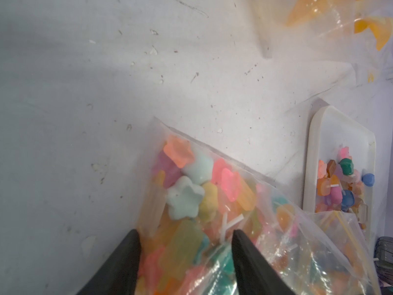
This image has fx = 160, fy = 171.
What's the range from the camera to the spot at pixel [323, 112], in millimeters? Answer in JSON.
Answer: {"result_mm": 201}
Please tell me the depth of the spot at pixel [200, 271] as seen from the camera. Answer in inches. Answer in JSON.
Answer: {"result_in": 3.7}
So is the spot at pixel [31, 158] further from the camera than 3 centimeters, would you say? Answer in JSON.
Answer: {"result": true}
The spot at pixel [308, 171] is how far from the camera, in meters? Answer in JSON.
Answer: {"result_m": 0.204}
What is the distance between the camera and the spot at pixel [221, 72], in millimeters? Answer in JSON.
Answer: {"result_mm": 125}
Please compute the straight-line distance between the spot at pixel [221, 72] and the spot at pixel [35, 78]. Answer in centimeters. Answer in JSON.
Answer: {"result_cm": 10.9}
